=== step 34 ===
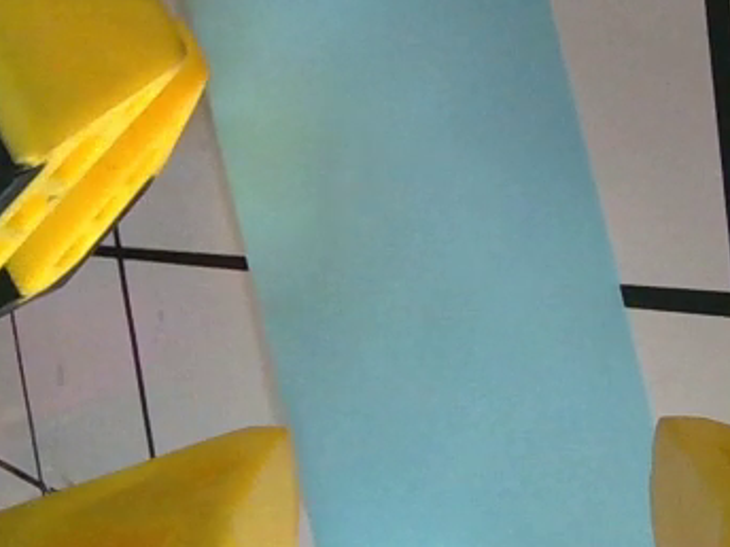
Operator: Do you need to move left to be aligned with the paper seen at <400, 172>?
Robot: yes
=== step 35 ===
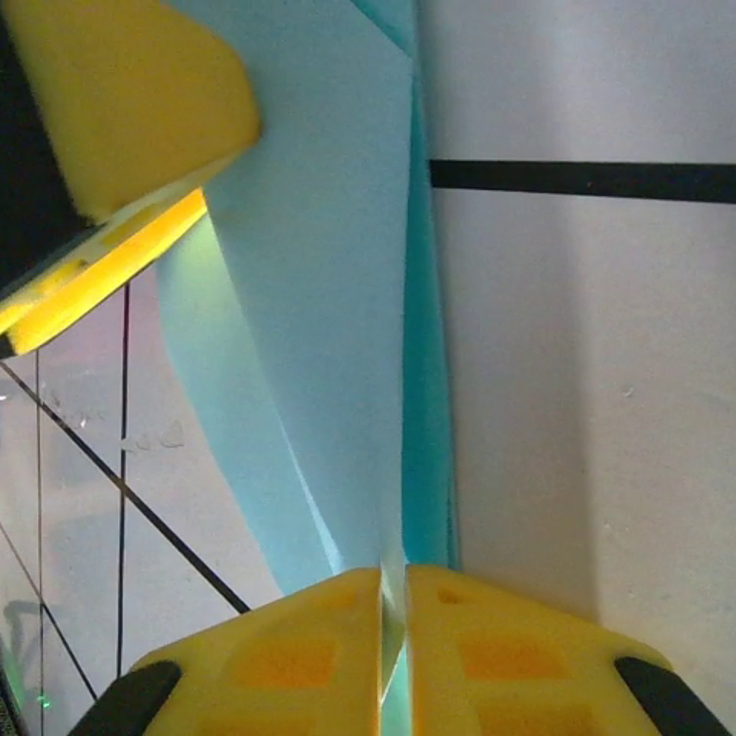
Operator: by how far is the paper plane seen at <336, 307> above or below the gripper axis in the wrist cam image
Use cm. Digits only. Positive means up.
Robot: 3.7
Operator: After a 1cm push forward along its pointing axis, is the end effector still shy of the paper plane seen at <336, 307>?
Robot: yes
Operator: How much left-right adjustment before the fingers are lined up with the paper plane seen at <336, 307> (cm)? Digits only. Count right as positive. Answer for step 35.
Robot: -0.9
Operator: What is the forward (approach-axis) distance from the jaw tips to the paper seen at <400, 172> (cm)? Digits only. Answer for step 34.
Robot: 8.4
